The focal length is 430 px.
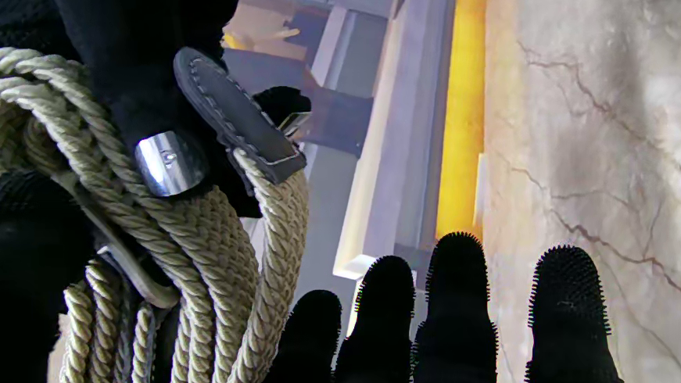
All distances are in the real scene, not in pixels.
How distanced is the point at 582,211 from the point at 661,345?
0.125m

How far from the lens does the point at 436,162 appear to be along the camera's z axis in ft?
1.968

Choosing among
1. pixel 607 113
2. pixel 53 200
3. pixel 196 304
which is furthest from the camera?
pixel 607 113

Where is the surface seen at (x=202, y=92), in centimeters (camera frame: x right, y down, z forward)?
(-3.0, -2.1, 9.6)

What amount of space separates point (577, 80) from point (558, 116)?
0.035 metres

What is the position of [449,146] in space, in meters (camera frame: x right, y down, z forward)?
(0.159, -0.064, 0.619)

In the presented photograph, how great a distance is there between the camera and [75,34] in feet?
0.318

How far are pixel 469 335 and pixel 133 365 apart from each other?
0.095 metres

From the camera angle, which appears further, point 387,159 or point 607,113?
point 387,159

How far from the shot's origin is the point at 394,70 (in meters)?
0.689

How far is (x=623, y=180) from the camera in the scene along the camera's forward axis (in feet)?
0.866

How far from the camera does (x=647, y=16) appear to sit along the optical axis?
27.2 centimetres

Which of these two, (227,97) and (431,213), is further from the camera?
(431,213)

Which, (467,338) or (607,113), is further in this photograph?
(607,113)

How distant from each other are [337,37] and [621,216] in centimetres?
55.7

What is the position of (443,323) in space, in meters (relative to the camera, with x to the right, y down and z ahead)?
(0.027, 0.034, 0.109)

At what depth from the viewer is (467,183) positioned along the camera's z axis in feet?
1.935

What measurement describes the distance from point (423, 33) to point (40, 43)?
0.694m

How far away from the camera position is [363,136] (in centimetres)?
60.7

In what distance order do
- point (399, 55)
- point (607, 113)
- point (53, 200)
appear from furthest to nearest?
point (399, 55)
point (607, 113)
point (53, 200)

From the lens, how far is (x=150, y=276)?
0.112 m

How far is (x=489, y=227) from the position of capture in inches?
20.94

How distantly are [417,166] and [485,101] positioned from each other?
0.593 ft
